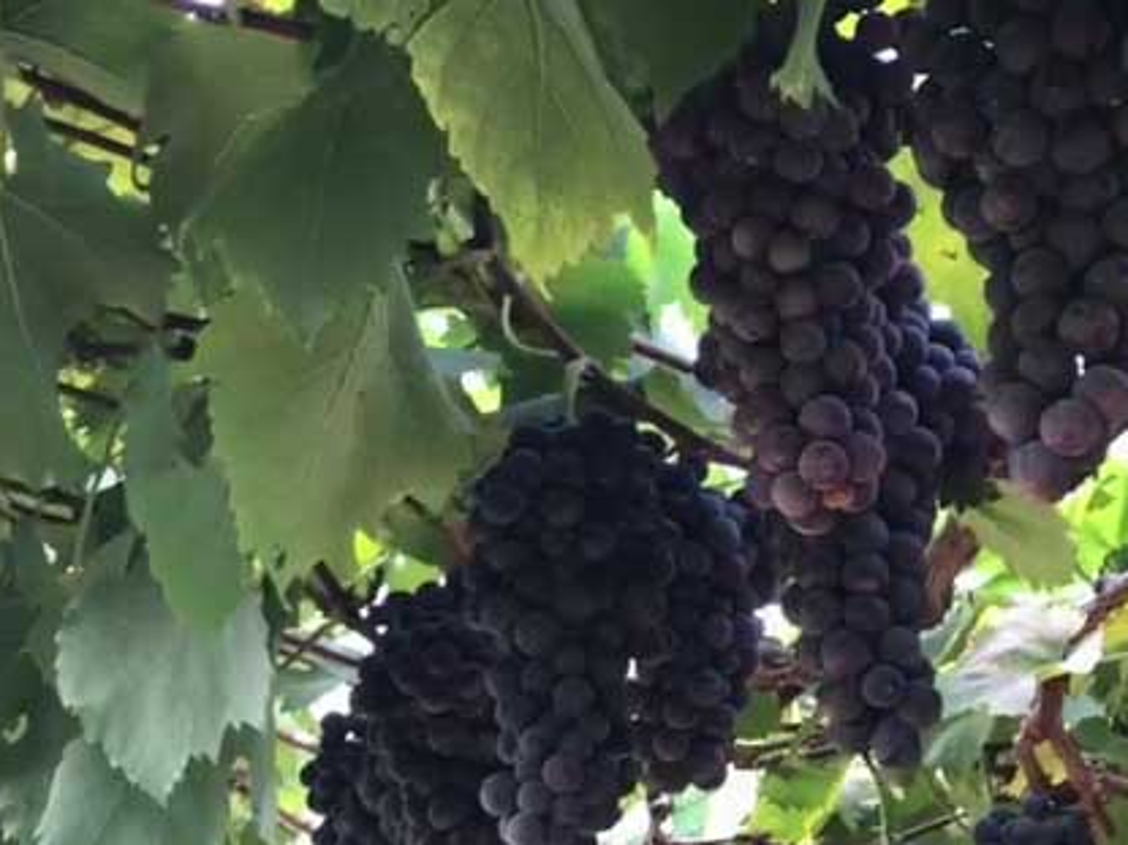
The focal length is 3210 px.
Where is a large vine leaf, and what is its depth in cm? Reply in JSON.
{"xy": [327, 425], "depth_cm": 139.1}
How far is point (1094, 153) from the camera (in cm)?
112.6
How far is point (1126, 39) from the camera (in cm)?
111.2
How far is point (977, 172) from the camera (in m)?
1.154
